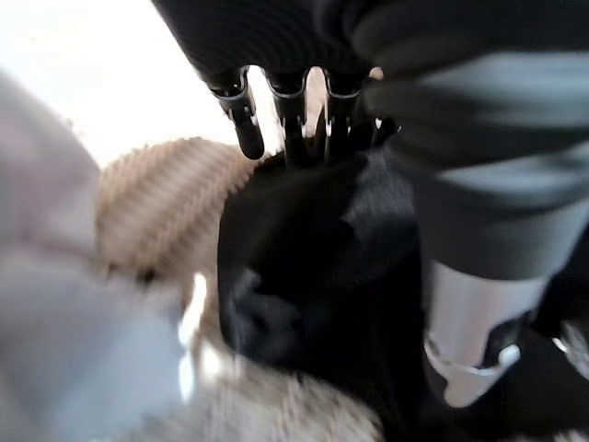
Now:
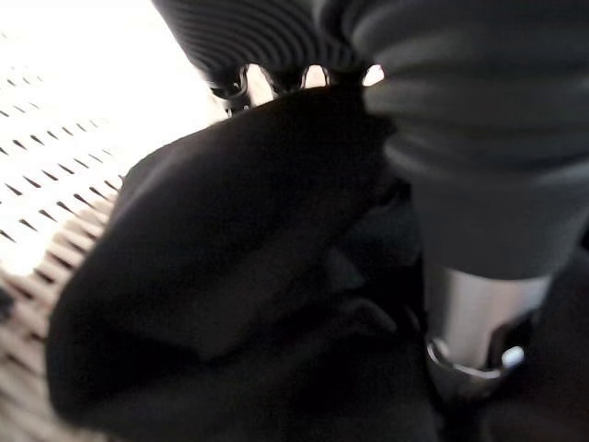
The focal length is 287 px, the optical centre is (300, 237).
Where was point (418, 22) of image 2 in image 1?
on the gripper
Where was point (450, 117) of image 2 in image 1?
on the gripper
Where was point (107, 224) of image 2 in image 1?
[215, 263]
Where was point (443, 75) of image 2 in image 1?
on the gripper
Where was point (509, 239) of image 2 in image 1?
on the gripper
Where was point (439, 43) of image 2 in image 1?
on the gripper
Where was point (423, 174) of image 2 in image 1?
on the gripper
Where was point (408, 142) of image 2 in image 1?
on the gripper
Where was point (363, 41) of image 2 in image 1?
on the gripper
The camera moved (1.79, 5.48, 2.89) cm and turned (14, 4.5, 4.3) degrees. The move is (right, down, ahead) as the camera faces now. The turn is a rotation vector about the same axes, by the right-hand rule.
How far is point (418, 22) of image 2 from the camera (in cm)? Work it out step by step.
Match in image 1: it moves with the camera, so can't triangulate
Estimated depth ≈ 5.9 cm
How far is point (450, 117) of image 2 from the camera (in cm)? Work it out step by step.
Match in image 1: it moves with the camera, so can't triangulate
Estimated depth ≈ 6.5 cm
